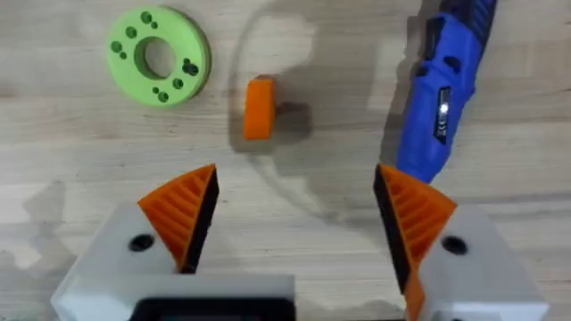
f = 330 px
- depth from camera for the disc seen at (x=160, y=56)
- 12.2 inches.
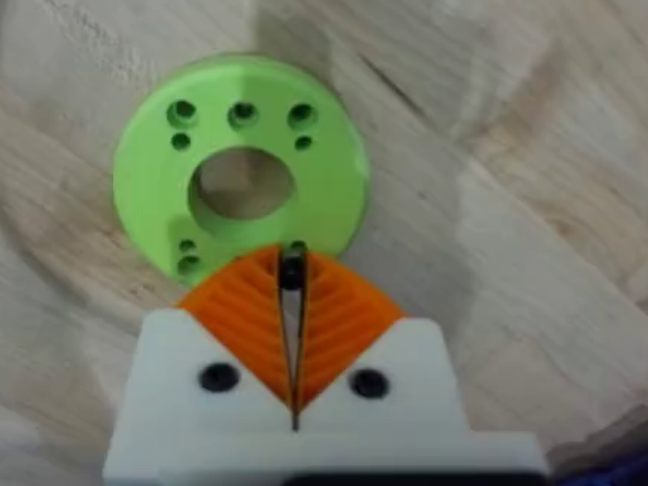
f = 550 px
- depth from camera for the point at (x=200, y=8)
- 6.7 inches.
